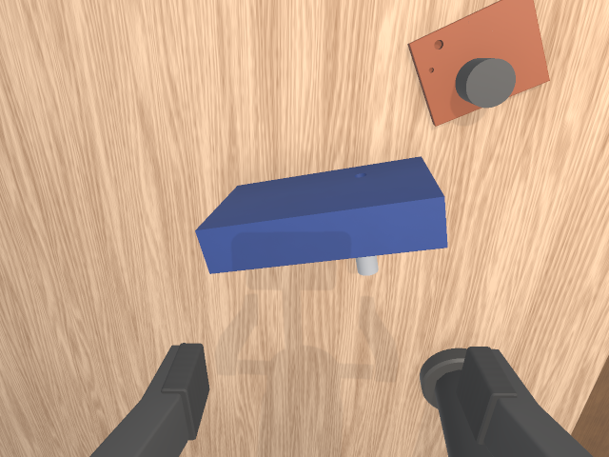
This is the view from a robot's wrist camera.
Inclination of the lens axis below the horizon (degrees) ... 64
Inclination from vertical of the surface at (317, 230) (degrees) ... 90
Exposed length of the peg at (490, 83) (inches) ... 1.5
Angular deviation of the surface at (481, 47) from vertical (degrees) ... 90
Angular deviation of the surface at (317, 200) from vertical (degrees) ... 0
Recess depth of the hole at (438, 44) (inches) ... 0.4
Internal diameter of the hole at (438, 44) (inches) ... 0.3
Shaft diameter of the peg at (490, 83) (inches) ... 1.4
